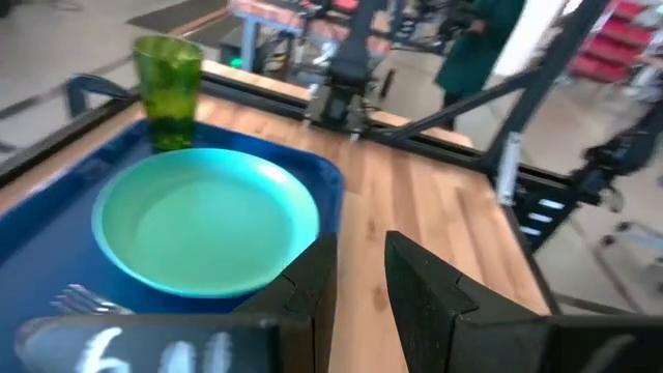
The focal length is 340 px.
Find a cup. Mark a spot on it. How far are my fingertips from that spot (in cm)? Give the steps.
Where the fingertips would meet: pixel (364, 248), depth ≈ 11.0 cm
Cup: pixel (167, 56), depth ≈ 44.6 cm
Ahead = object depth − fingertip depth = 44.6 − 11.0 = 33.6 cm
Right of the fingertips ≈ -23.3 cm
Down from the fingertips ≈ -19.7 cm
Straight-line distance = √(ahead² + right² + down²) = √(33.6² + (-23.3)² + (-19.7)²) = 45.4 cm
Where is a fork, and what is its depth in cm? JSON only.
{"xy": [77, 300], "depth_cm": 32.0}
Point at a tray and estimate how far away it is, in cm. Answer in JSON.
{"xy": [52, 257], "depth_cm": 34.7}
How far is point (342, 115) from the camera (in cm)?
72.7
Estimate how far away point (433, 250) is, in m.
0.516
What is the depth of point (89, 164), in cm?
44.7
